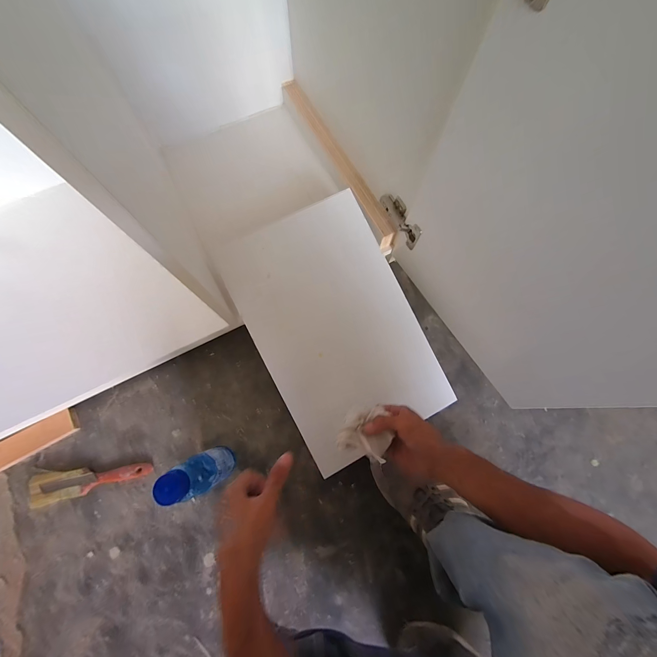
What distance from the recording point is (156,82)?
0.551 m

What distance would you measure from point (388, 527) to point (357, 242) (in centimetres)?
55.8

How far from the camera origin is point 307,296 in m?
0.562

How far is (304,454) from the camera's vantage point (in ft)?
1.889

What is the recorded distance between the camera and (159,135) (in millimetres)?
603

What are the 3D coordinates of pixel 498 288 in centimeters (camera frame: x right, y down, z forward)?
(27.9, -6.5, 46.2)

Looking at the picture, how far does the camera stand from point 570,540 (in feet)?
0.997

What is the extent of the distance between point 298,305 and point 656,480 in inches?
30.68

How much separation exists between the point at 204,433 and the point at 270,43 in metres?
0.848

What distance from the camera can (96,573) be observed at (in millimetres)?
510

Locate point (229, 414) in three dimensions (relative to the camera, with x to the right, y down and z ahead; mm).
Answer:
(-208, 182, 594)

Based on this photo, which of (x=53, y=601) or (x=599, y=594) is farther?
(x=53, y=601)

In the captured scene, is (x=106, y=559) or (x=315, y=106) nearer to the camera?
(x=106, y=559)

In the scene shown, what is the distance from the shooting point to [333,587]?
1.689 feet

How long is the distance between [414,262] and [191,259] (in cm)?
45.6

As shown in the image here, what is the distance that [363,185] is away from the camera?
1.986 ft

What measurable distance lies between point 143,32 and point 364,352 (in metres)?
0.701

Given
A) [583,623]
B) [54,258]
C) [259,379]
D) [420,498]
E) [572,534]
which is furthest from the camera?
[54,258]

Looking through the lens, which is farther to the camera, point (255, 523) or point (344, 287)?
point (344, 287)

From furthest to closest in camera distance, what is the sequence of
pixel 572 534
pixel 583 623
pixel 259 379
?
pixel 259 379, pixel 572 534, pixel 583 623

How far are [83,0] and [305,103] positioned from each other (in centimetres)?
39.9

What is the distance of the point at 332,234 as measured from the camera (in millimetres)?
569

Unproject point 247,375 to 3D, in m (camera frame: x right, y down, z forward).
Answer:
(-0.177, 0.103, 0.618)
